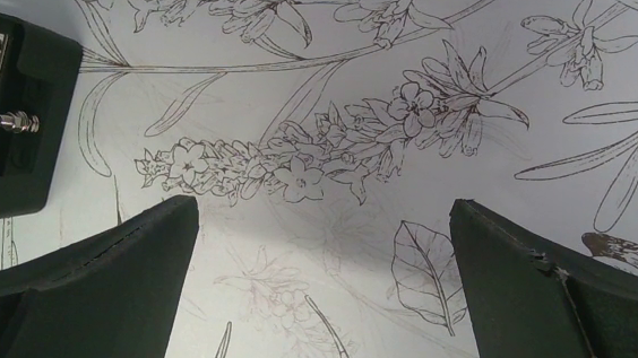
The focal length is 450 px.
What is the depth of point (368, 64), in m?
0.19
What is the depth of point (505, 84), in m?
0.18
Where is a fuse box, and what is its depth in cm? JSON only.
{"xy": [10, 130], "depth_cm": 18.8}
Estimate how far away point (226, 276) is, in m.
0.20
